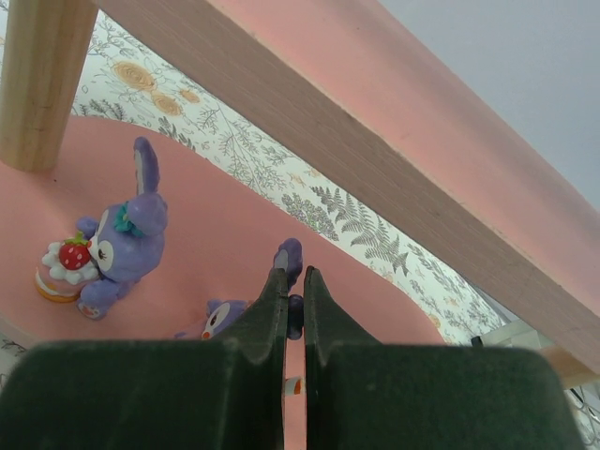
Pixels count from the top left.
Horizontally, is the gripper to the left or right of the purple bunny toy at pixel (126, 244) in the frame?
right
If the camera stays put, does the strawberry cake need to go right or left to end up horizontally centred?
right
